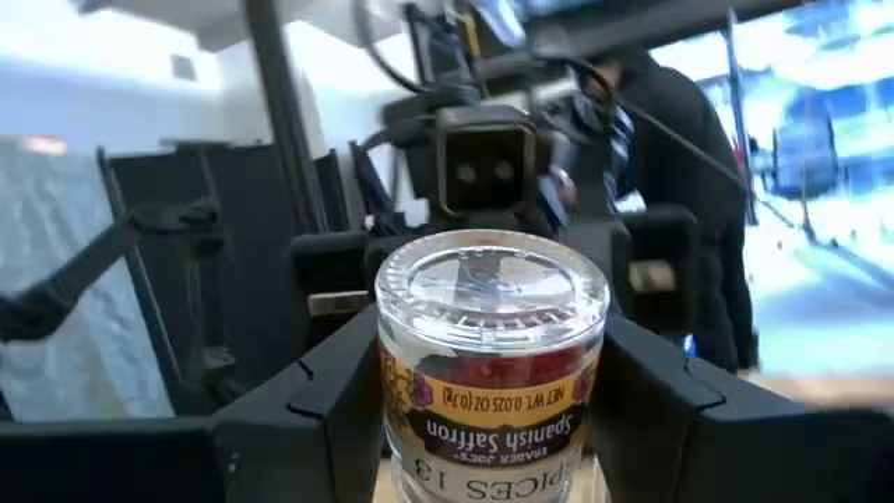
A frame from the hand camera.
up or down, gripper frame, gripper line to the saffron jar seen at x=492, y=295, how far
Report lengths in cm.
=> Shift 2.2cm up to line up.
